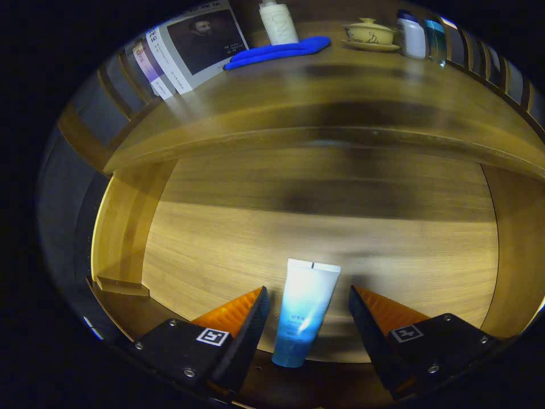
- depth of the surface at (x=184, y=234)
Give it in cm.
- 22.6cm.
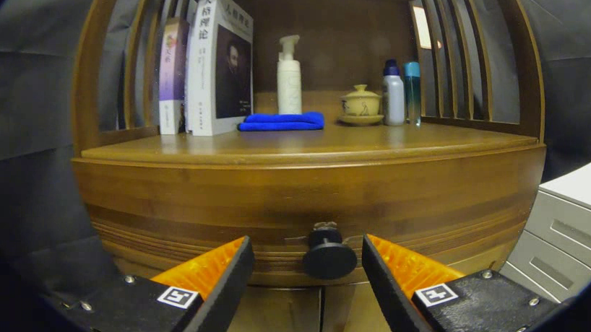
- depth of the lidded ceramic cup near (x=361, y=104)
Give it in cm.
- 38.3cm.
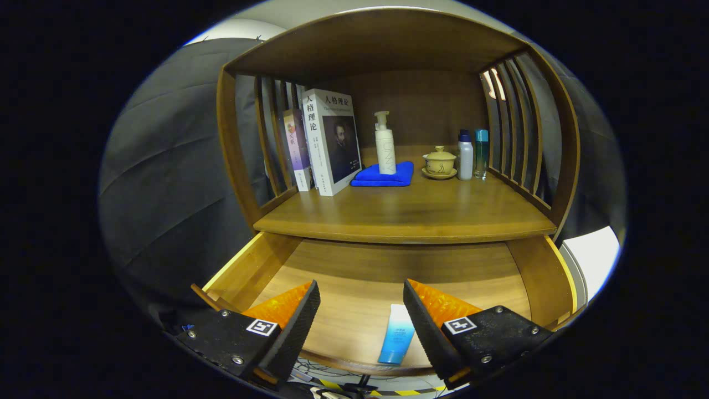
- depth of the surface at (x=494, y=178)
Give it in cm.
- 36.9cm.
